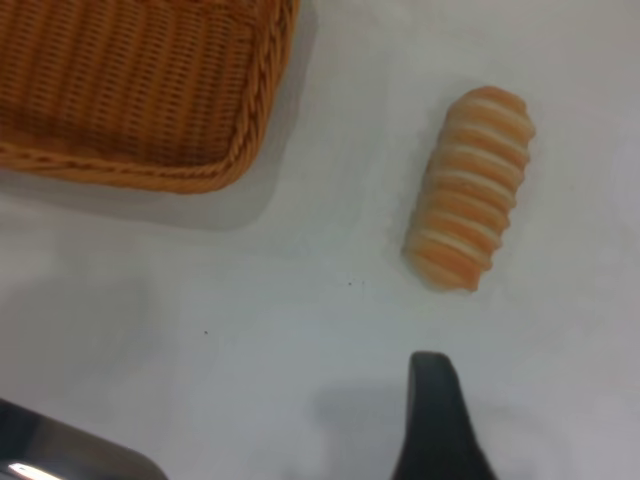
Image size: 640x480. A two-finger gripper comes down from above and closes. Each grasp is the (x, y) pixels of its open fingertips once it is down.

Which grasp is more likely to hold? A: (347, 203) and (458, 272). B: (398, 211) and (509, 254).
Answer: B

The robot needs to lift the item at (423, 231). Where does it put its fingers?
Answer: [[409, 171], [523, 211]]

